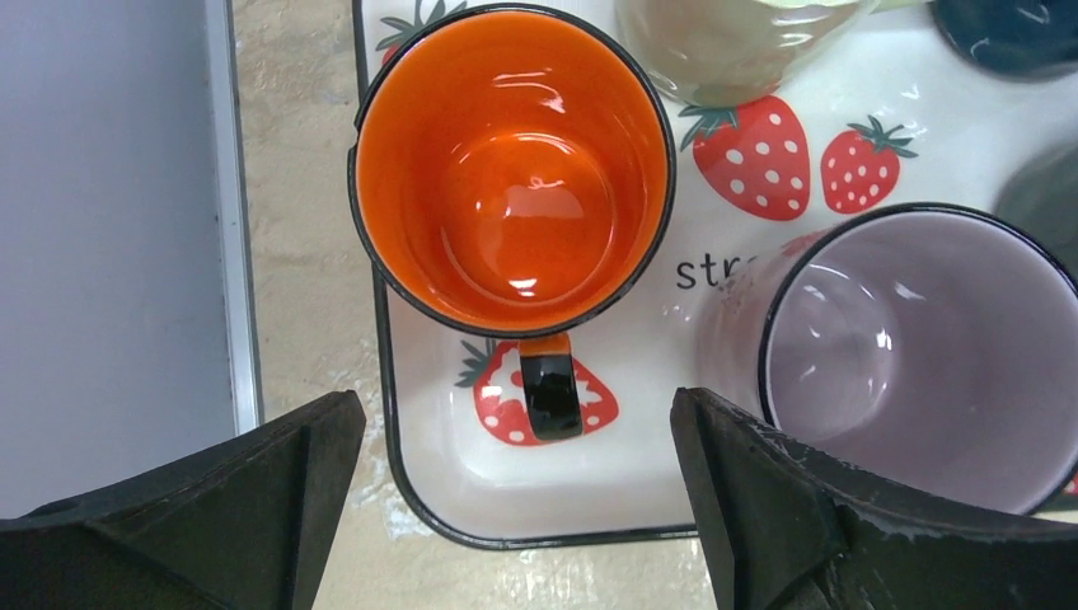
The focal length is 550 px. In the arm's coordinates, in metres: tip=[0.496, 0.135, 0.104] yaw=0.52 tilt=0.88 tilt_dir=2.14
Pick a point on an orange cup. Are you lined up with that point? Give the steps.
Orange cup: at (510, 164)
Going straight down, the gripper lands at: (537, 379)
Error right in the image ≈ -0.009 m
Error up in the image ≈ 0.083 m
Image right, in the arm's axes = (cos(yaw), sin(yaw)) = (cos(0.52), sin(0.52)) = (0.868, 0.497)
Image up, in the arm's axes = (-sin(yaw), cos(yaw)) = (-0.497, 0.868)
Move = error right × image right + error up × image up = -0.009 × (0.868, 0.497) + 0.083 × (-0.497, 0.868) = (-0.049, 0.068) m
New position = tip + move = (0.496, 0.135) + (-0.049, 0.068) = (0.447, 0.203) m
Distance to move = √((-0.049)² + 0.068²) = 0.084 m
Lined up (within 0.02 m)? 0.084 ≥ 0.02, so no
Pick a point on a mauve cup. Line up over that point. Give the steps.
Mauve cup: at (889, 342)
Going straight down, the gripper lands at: (537, 379)
Error right in the image ≈ 0.145 m
Error up in the image ≈ 0.017 m
Image right, in the arm's axes = (cos(yaw), sin(yaw)) = (cos(0.52), sin(0.52)) = (0.868, 0.497)
Image up, in the arm's axes = (-sin(yaw), cos(yaw)) = (-0.497, 0.868)
Move = error right × image right + error up × image up = 0.145 × (0.868, 0.497) + 0.017 × (-0.497, 0.868) = (0.117, 0.087) m
New position = tip + move = (0.496, 0.135) + (0.117, 0.087) = (0.613, 0.222) m
Distance to move = √(0.117² + 0.087²) = 0.146 m
Lined up to begin with (within 0.02 m)? 0.146 ≥ 0.02, so no
